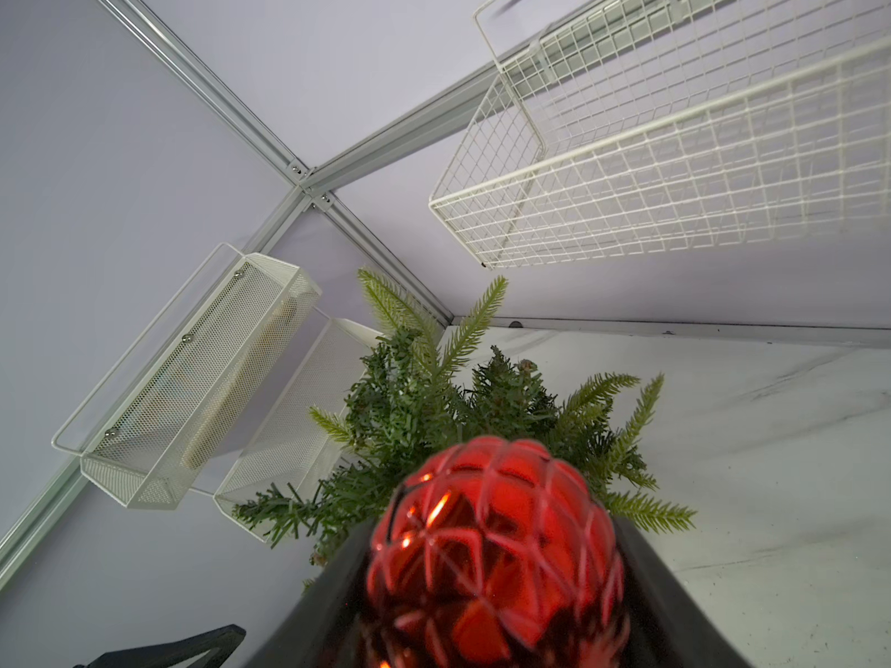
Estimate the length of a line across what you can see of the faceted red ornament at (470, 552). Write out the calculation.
True size: about 4.7 cm
Opposite edges: (371, 552), (618, 552)
Apparent size = 618 - 371 = 247 px
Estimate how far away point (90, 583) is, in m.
0.501
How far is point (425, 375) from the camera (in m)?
0.217
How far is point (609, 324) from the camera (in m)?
0.627
